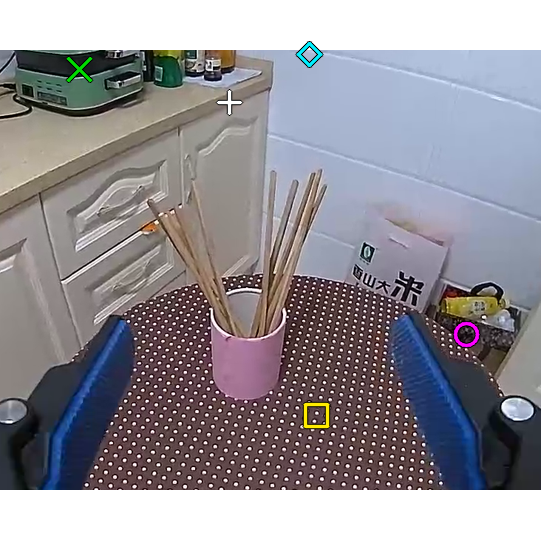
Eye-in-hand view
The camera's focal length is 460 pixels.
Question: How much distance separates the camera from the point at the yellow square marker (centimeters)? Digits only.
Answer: 50.5

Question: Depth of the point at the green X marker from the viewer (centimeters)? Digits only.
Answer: 87.1

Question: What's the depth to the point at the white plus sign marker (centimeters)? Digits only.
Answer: 115.2

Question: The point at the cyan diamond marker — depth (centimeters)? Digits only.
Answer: 117.2

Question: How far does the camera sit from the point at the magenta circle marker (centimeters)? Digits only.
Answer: 117.2

